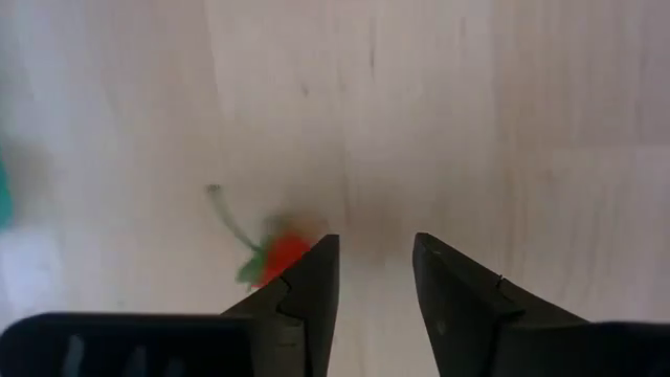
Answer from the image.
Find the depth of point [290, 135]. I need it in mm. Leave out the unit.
119
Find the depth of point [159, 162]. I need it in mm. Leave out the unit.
134
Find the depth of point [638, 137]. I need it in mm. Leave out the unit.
93
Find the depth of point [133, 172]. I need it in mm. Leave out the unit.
138
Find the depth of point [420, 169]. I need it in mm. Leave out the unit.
109
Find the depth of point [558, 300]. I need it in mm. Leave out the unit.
104
